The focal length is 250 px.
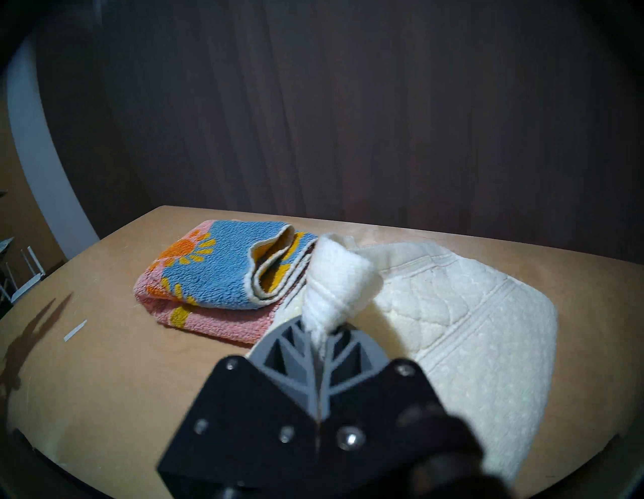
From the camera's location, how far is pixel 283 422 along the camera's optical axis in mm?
54

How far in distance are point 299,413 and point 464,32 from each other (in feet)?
2.777

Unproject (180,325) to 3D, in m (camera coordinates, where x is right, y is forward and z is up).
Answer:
(-0.147, 0.248, -0.083)

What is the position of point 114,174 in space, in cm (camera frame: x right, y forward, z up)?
(-167.2, 176.6, 59.9)

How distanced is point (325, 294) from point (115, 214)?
2460mm

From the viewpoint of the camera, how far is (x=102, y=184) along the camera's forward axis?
1.706m

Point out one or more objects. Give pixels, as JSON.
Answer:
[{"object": "cream dotted towel", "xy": [464, 314]}]

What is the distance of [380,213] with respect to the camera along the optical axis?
0.964m

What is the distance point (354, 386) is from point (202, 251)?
25.7cm

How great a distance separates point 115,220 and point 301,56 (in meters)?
2.030

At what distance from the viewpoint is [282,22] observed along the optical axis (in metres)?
0.729

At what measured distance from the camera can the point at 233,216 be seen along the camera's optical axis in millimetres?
514

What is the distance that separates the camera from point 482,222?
0.774 meters

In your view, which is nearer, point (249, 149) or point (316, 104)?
point (316, 104)

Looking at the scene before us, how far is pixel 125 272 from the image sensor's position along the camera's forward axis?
0.393 meters

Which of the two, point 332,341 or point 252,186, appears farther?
point 252,186

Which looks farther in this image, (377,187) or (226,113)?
(226,113)

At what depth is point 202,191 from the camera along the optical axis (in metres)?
1.492
